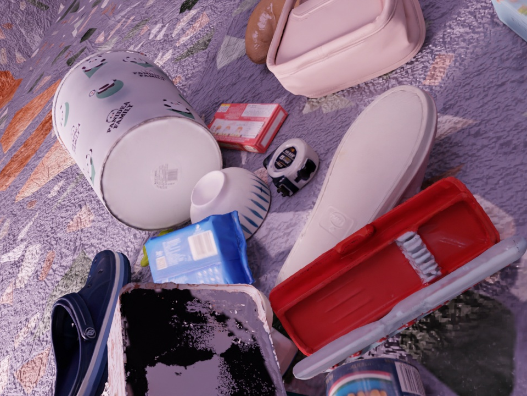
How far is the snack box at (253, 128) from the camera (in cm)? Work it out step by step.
Edges: (208, 125), (281, 125)
Real size parallel to the image plane ≈ 11.6 cm
Apparent size = 281 - 208 = 73 px
Focal length ≈ 500 px
Depth = focal length · real size / apparent size = 500 · 11.6 / 73 = 79.5 cm
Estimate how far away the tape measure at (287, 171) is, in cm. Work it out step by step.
Edges: (274, 185), (314, 150)
Real size parallel to the image plane ≈ 6.9 cm
Apparent size = √((314 - 274)² + (185 - 150)²) = 53 px
Depth = focal length · real size / apparent size = 500 · 6.9 / 53 = 65.1 cm
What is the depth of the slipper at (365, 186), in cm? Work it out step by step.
Edges: (427, 92), (276, 284)
Real size parallel to the image plane ≈ 25.0 cm
Apparent size = √((427 - 276)² + (284 - 92)²) = 244 px
Depth = focal length · real size / apparent size = 500 · 25.0 / 244 = 51.2 cm
